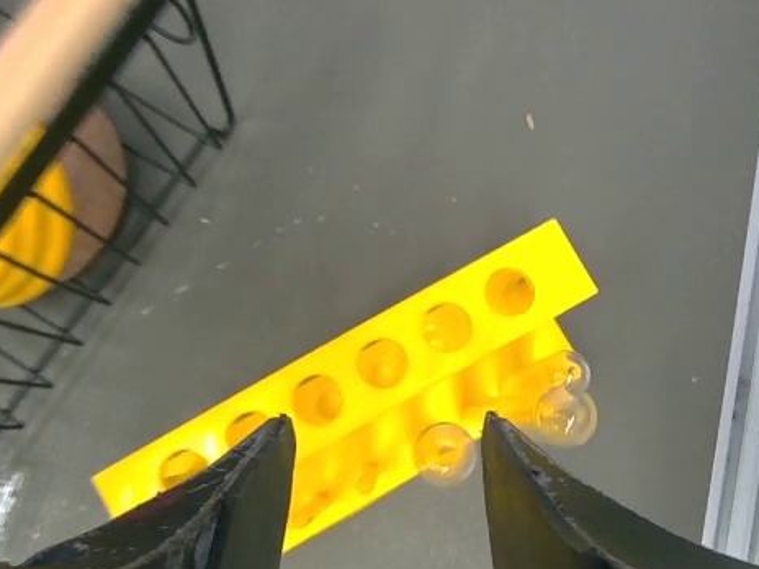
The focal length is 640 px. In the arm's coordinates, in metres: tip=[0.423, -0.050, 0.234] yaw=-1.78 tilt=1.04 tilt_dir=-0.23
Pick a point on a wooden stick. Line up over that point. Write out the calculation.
Wooden stick: pixel (41, 54)
Going straight down, the gripper lands at: (379, 443)
Error right in the picture ≈ -0.099 m
Error up in the picture ≈ 0.105 m
Picture right, in the arm's axes = (cos(yaw), sin(yaw)) = (cos(-1.78), sin(-1.78)) = (-0.208, -0.978)
Picture up, in the arm's axes = (-sin(yaw), cos(yaw)) = (0.978, -0.208)
Move = error right × picture right + error up × picture up = -0.099 × (-0.208, -0.978) + 0.105 × (0.978, -0.208) = (0.123, 0.075) m
Goal = tip + move = (0.423, -0.050) + (0.123, 0.075) = (0.546, 0.025) m
Distance to move = √(0.123² + 0.075²) = 0.144 m
Lined up to begin with (within 0.02 m)? 0.144 ≥ 0.02, so no
